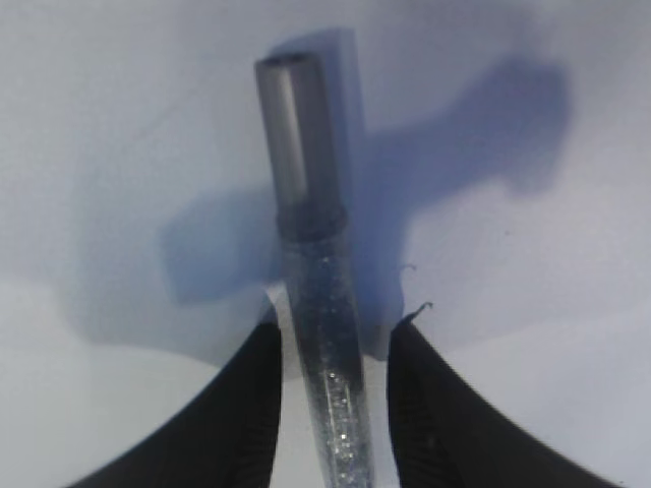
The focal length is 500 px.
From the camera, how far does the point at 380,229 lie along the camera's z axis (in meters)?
0.109

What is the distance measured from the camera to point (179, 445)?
71 millimetres

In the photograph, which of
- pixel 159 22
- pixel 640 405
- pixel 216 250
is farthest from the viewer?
pixel 640 405

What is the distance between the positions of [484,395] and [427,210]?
0.208 ft

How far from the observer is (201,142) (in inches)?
3.67

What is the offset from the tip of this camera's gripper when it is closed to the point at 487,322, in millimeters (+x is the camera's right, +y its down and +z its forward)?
(39, -8, 7)

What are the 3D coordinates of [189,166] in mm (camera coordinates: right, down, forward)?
(-26, -12, 95)

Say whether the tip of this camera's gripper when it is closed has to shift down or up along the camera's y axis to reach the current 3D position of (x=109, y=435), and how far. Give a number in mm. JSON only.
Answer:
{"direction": "down", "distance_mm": 19}

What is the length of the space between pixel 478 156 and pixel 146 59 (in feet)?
0.218

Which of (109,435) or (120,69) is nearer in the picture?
(120,69)

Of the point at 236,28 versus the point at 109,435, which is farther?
the point at 109,435

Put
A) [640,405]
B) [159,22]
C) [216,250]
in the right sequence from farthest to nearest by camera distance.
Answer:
1. [640,405]
2. [216,250]
3. [159,22]

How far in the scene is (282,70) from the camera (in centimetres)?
8.5

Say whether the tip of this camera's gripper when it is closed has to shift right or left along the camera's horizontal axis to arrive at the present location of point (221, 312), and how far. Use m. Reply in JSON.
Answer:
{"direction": "left", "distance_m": 0.026}

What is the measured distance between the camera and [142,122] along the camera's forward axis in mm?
90

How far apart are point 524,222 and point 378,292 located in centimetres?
3.7

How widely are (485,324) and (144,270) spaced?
8.3 cm

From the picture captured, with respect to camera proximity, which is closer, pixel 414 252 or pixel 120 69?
pixel 120 69

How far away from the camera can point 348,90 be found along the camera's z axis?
0.307ft

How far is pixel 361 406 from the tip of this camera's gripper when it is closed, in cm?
1.3

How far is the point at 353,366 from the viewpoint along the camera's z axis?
114mm

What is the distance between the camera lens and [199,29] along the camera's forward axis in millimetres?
84

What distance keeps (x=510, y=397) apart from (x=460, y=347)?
27mm

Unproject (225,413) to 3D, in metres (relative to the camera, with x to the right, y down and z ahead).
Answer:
(-0.016, 0.030, 0.081)

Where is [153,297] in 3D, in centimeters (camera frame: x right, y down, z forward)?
(-3.7, 1.5, 10.7)

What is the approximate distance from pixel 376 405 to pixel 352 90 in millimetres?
83

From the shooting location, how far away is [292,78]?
86 mm
